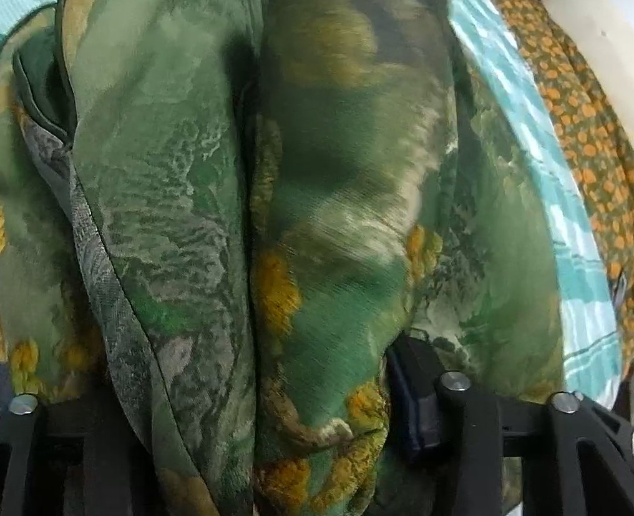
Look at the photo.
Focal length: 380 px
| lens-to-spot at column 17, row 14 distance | 10.7 centimetres |
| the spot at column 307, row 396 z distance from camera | 7.8 centimetres |
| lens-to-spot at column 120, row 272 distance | 7.2 centimetres |
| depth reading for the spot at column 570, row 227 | 63.9 centimetres |
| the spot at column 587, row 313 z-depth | 56.4 centimetres |
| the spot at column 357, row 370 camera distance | 8.0 centimetres |
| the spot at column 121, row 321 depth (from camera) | 7.1 centimetres |
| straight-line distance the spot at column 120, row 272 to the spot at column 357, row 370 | 5.4 centimetres |
